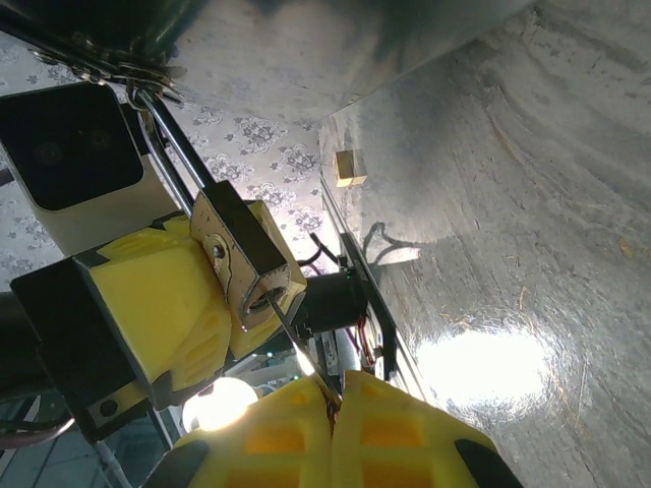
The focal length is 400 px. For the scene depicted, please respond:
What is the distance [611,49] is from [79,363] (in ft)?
0.592

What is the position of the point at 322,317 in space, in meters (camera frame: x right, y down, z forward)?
(-0.005, 0.078, 0.420)

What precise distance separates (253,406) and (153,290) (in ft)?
0.137

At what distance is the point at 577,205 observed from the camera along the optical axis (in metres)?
0.107

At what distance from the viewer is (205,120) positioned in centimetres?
60.9

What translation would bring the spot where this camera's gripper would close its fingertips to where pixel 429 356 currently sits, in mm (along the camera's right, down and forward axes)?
(65, 37, 162)

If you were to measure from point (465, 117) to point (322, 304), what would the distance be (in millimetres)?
291

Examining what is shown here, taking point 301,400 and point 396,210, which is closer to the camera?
point 301,400

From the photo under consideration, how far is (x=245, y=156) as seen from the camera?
2.110 feet

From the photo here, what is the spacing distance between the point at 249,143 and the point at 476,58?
0.530 m

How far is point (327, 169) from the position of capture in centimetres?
59.3

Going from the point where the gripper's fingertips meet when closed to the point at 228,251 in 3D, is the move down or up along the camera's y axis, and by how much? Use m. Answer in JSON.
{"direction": "up", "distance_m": 0.034}

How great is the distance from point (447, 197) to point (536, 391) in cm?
9.2

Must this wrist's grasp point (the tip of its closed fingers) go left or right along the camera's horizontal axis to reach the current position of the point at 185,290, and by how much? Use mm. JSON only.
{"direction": "left", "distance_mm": 36}

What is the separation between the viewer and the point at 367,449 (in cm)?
6.1

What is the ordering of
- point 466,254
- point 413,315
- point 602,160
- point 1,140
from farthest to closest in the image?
1. point 413,315
2. point 466,254
3. point 1,140
4. point 602,160

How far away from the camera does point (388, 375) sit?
37.0 cm

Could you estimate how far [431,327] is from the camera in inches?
9.53

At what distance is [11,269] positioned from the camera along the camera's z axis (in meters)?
0.687

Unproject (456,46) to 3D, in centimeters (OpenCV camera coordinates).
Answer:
(5.1, -7.8, 15.5)

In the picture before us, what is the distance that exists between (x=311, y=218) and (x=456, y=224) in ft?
1.755

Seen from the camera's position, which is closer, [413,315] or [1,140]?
[1,140]

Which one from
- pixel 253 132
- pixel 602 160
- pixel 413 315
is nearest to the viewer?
pixel 602 160

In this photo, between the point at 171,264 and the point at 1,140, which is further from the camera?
the point at 1,140

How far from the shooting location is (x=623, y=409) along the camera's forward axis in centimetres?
10.2

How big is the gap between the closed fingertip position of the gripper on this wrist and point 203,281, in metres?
0.041

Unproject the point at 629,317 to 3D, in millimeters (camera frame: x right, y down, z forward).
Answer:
(74, 18, 96)
